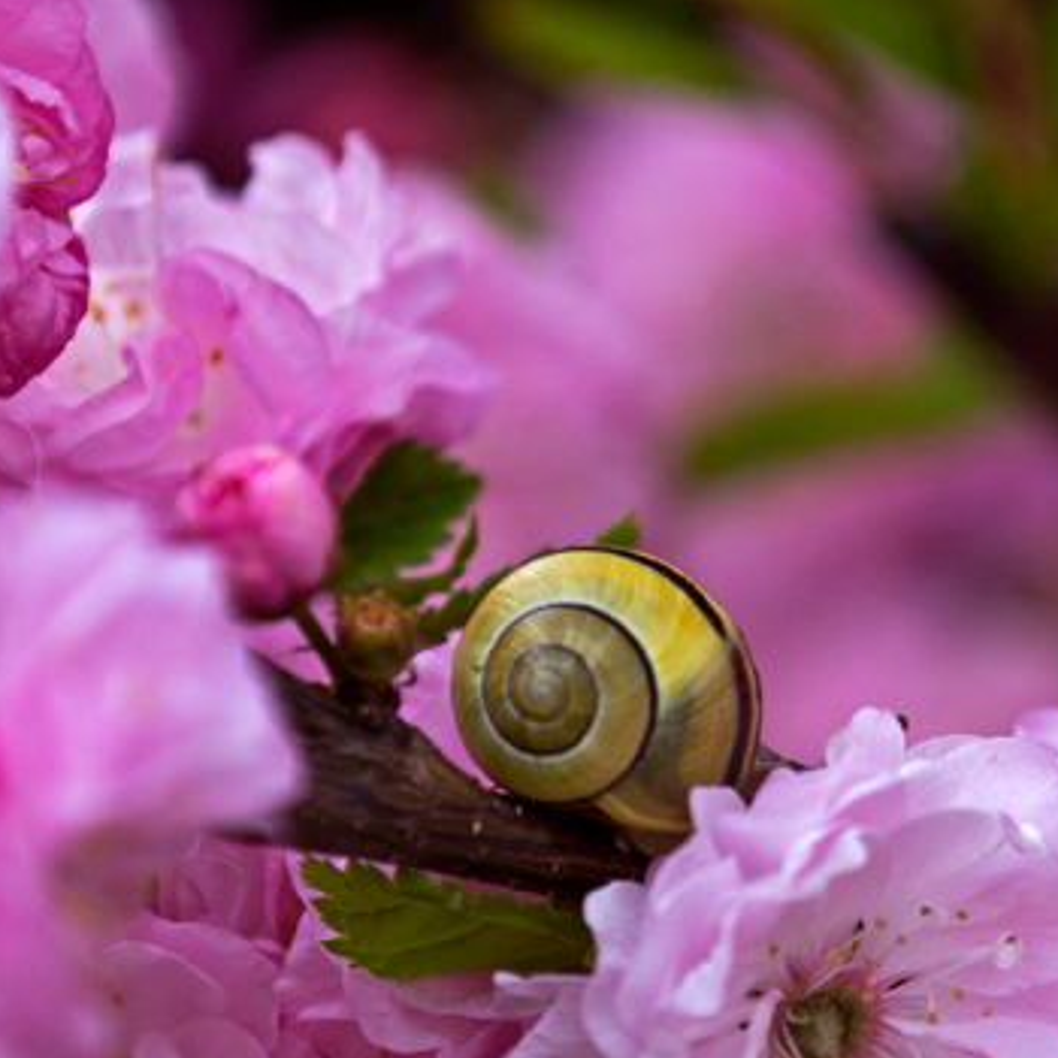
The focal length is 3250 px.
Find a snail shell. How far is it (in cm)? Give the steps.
Location: (606, 687)
Endpoints: (464, 630), (757, 748)
Size in pixels = √((757 − 464)² + (748 − 630)²) = 316 px
Physical size ≈ 1.7 cm
Depth = focal length × physical size ÷ size in pixels = 3250 × 1.7 ÷ 316 = 17.5 cm
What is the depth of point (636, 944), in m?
0.174
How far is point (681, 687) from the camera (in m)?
0.176
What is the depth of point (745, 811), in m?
0.177
